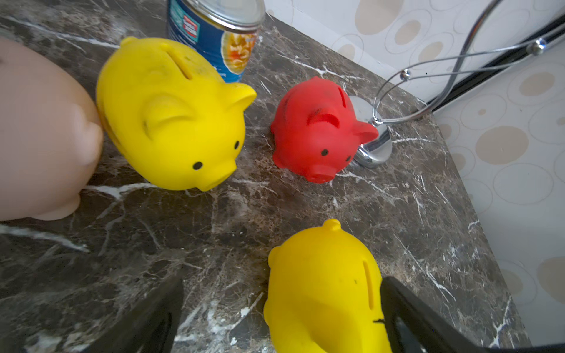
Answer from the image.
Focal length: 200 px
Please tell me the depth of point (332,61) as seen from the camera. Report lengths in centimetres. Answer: 45.7
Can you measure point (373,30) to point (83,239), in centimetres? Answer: 64.4
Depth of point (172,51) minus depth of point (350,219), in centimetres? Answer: -16.6
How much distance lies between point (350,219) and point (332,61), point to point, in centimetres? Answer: 34.7
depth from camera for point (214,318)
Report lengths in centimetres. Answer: 17.9
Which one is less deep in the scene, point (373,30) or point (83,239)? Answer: point (83,239)
